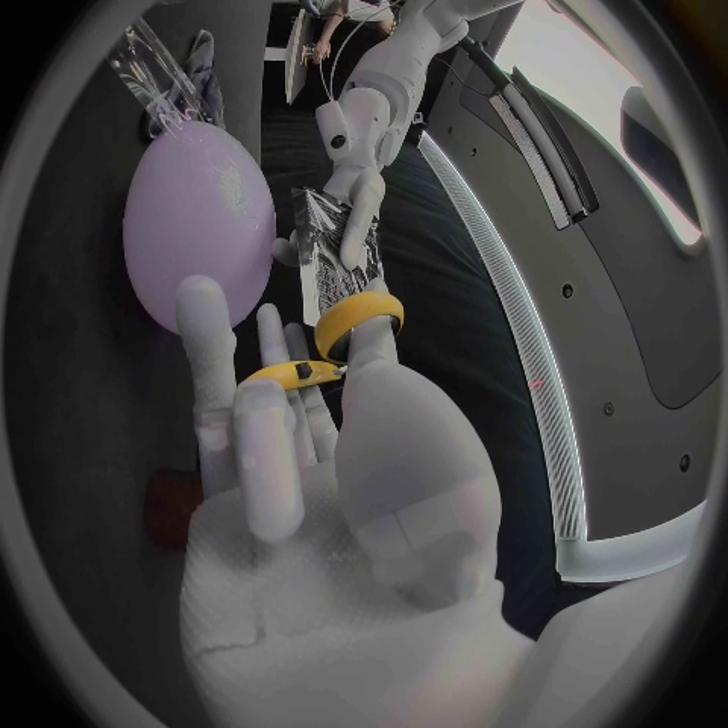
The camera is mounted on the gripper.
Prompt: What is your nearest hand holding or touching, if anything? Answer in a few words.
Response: A tool with yellow loops, likely scissors

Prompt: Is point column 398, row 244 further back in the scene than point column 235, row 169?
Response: Yes.

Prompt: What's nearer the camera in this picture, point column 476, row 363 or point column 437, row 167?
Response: Point column 476, row 363.

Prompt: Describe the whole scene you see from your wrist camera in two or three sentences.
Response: A pale robotic hand fills the foreground, with yellow loops around its digits, and a rounded light purple object sits to the left. Further back, another white robotic arm and hand is next to a shiny, crinkled silvery sheet or packet. The surroundings are mostly dark, with a ribbed light-coloured strip and a grey panel on the right, and part of a person is visible at the top.

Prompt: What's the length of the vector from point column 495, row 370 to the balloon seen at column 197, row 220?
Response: Approx. 133.5 centimeters.

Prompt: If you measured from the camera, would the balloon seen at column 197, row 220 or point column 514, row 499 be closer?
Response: The balloon seen at column 197, row 220.

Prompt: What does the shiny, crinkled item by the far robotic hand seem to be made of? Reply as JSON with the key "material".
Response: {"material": "foil or shiny plastic film"}

